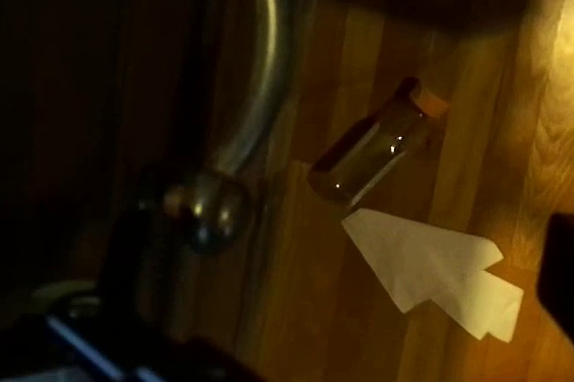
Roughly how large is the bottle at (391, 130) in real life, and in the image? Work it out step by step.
True size ≈ 20.7 cm
Edges: (321, 195), (433, 93)
Size in pixels = √((433 − 321)² + (195 − 93)²) = 151 px
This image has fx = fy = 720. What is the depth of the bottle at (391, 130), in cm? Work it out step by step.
Depth = focal length × true size / size in pixels = 720 × 20.7 / 151 = 98.7 cm
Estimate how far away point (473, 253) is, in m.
0.92
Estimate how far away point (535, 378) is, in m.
0.90
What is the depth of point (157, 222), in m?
0.16
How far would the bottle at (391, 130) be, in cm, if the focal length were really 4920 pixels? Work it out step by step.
Depth = focal length × true size / size in pixels = 4920 × 20.7 / 151 = 674.5 cm
